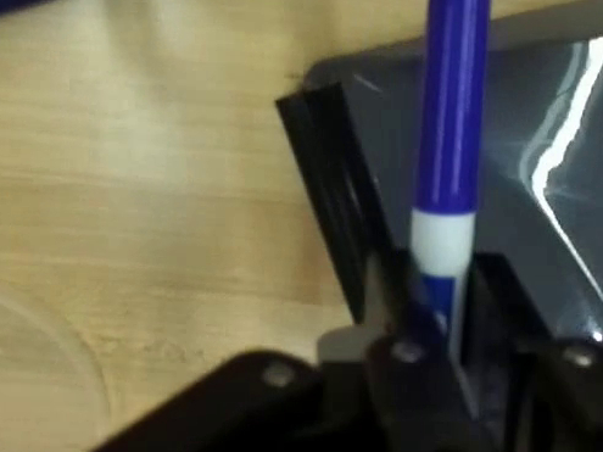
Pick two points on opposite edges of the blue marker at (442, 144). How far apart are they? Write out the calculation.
Physical span: about 1.1 cm
Endpoints: (419, 143), (480, 148)
Apparent span = sqrt((480 - 419)^2 + (148 - 143)^2) = 61 px
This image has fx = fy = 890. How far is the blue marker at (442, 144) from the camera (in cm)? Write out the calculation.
Distance = focal length * physical span / apparent span = 890 * 1.1 / 61 = 16.0 cm
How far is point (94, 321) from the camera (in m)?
0.231
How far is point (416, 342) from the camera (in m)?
0.128
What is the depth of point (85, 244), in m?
0.225
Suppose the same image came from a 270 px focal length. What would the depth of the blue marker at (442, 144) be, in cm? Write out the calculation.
Distance = focal length * physical span / apparent span = 270 * 1.1 / 61 = 4.9 cm
